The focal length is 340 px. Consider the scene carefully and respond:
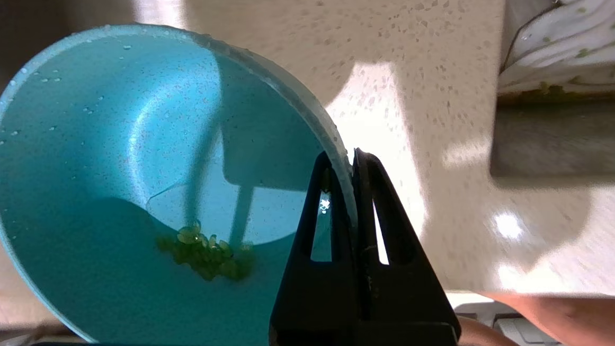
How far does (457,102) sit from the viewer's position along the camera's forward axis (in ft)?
0.693

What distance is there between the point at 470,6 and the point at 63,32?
262mm

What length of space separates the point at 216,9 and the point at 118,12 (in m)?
0.067

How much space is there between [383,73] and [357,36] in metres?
0.027

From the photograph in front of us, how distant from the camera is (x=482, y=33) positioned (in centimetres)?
19.5

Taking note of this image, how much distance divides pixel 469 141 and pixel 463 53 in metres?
0.055

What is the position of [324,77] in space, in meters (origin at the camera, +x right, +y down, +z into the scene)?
(0.011, -0.061, 0.218)

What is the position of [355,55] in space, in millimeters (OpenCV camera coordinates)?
(30, -72, 210)

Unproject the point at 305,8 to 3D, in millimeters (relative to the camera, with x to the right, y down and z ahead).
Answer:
(-1, -98, 203)

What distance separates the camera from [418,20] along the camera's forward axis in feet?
0.648

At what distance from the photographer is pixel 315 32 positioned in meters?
0.208

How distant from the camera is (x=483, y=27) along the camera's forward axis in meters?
0.194

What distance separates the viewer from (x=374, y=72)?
0.213 meters

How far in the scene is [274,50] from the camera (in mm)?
216

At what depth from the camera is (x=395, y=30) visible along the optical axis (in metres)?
0.201

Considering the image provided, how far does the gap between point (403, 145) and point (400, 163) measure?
1.3 centimetres

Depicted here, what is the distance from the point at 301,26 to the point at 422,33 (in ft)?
0.238

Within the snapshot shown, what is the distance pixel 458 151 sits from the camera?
0.223 metres
